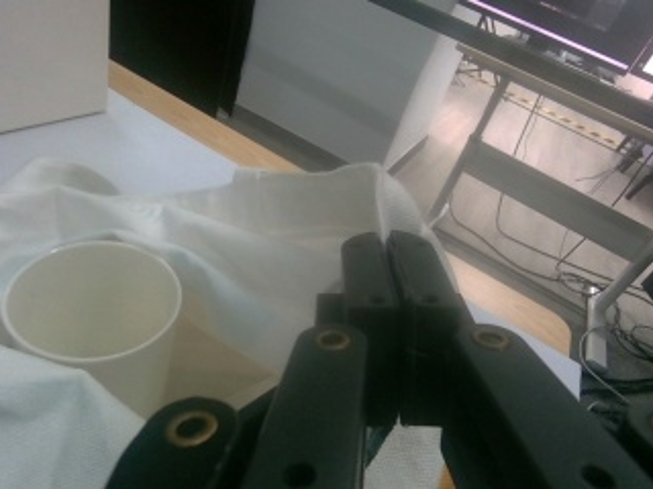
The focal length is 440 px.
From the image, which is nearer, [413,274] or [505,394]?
[505,394]

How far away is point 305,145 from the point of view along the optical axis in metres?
1.971

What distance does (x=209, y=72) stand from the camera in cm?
190.5

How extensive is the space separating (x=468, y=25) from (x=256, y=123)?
1219 millimetres

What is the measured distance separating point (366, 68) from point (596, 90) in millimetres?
931

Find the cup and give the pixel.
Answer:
[96,306]

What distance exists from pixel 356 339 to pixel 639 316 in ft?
7.179

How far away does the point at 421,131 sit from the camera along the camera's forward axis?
225.5 centimetres

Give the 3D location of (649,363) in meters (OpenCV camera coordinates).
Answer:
(1.203, 0.444, 1.588)

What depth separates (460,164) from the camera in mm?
1751

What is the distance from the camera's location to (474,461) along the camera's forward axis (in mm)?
65

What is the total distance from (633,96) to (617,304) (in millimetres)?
1183

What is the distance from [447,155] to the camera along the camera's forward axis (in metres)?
2.540

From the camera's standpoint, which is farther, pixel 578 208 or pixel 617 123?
pixel 578 208

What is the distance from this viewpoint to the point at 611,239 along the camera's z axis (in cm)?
161.6

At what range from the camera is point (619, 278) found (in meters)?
1.634

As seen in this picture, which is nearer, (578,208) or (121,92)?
(121,92)

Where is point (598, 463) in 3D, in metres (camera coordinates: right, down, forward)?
(0.030, 0.024, 0.047)
